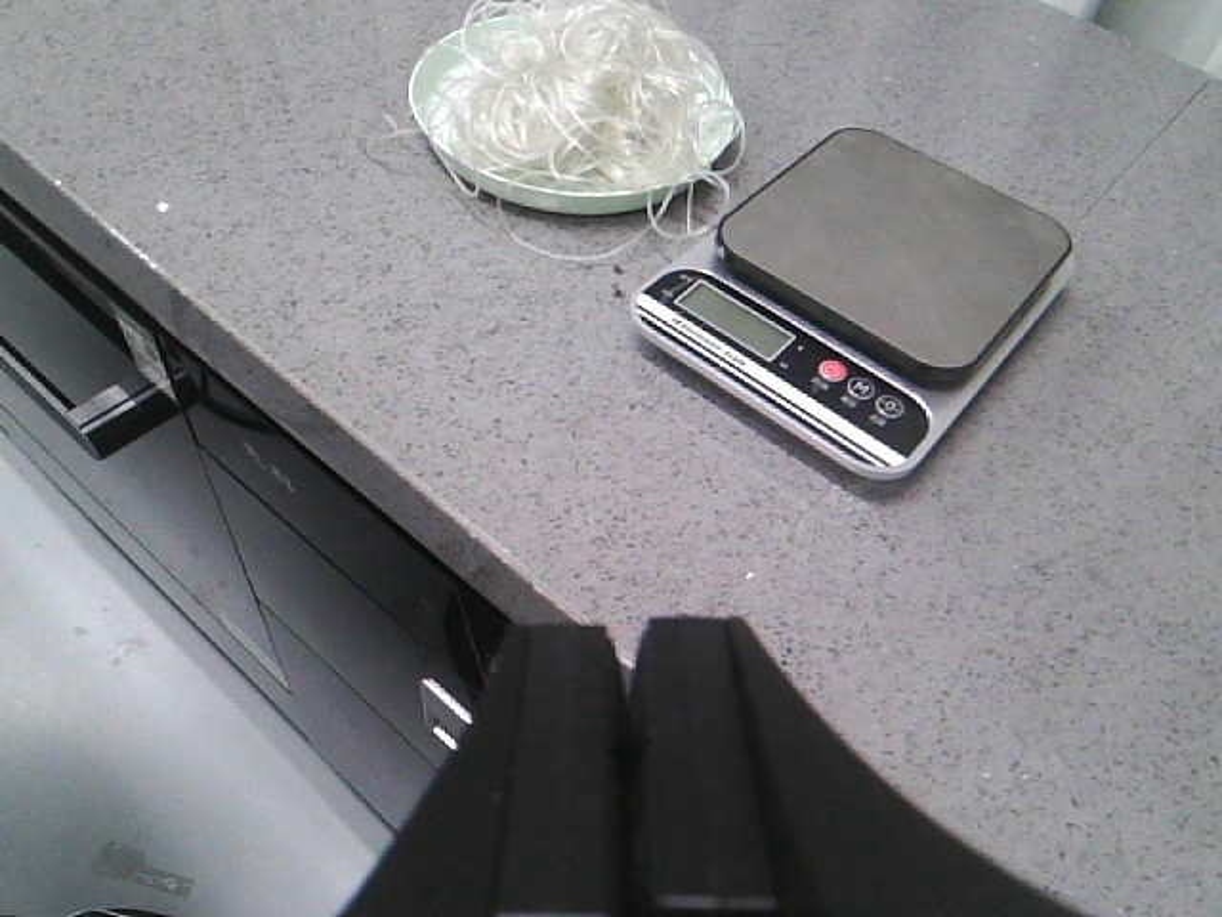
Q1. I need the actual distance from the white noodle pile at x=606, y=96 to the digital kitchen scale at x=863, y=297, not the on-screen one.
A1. Around 6.6 inches.

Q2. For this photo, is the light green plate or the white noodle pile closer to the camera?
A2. The white noodle pile.

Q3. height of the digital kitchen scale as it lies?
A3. Around 1.5 inches.

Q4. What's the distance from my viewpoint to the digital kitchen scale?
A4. Around 16.8 inches.

